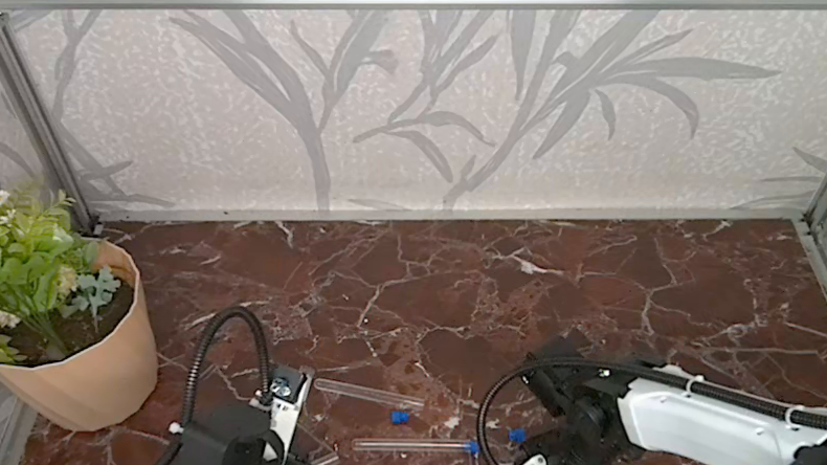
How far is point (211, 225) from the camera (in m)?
1.22
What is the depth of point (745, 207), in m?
1.28
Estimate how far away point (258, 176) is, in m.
1.21
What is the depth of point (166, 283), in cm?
115.2
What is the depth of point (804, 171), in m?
1.21
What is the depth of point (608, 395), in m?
0.66
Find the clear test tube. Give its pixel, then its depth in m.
(380, 445), 0.972 m
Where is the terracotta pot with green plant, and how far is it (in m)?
(61, 322), 0.953 m
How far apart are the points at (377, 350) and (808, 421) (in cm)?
62.5
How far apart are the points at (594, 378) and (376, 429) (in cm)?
37.5
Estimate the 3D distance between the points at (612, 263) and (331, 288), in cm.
43.0
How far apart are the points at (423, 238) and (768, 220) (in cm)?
56.2
